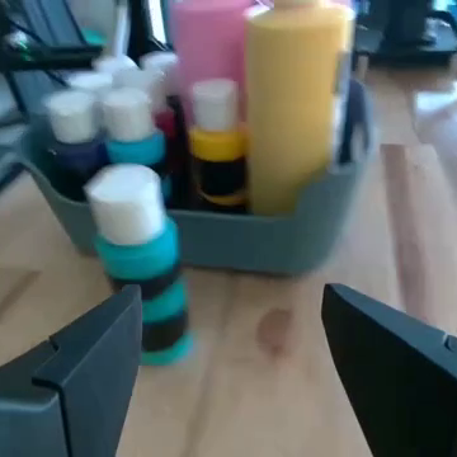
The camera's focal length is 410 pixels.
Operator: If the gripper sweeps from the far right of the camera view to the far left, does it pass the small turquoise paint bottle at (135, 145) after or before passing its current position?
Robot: after
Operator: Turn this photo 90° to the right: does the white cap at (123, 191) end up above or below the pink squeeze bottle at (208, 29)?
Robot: above
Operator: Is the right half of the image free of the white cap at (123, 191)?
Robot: yes
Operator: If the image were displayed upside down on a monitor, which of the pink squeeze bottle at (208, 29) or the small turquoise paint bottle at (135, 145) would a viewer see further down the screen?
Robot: the pink squeeze bottle
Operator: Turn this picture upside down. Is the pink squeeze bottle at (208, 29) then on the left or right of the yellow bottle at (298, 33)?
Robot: right
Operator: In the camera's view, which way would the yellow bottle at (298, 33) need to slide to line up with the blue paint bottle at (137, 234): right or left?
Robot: left
